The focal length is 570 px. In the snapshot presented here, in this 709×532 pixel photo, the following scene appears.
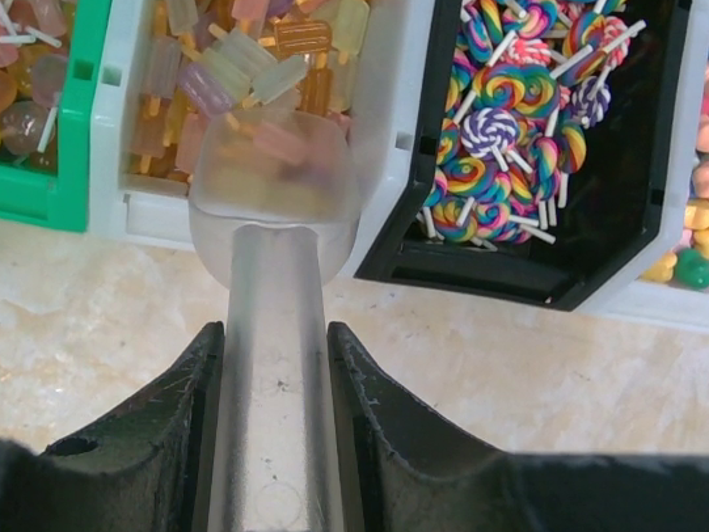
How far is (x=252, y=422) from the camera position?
0.369 feet

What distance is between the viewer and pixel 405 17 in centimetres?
22.7

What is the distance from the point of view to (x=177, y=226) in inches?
9.29

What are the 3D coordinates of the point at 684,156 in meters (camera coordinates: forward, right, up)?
(0.266, 0.146, 0.049)

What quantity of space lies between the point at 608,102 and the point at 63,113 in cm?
25.3

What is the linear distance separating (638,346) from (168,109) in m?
0.303

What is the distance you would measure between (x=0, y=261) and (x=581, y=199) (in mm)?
289

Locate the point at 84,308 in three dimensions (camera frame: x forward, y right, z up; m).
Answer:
(0.260, -0.130, -0.021)

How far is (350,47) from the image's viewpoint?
26.8 cm

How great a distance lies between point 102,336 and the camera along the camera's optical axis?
0.263 m

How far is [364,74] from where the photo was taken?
262 millimetres

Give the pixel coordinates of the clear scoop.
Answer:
(274, 186)

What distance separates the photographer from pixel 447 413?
0.322 meters

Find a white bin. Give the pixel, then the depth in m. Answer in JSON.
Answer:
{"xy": [122, 205], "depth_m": 0.222}

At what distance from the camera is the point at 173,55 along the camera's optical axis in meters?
0.238

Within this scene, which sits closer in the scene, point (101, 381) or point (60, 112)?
point (60, 112)

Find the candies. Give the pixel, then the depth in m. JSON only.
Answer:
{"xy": [257, 28], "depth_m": 0.256}

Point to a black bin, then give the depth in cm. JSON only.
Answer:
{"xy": [645, 133], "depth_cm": 27.0}

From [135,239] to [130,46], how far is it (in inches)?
3.27

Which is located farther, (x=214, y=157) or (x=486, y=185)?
(x=486, y=185)

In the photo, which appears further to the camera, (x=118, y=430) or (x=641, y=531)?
(x=118, y=430)
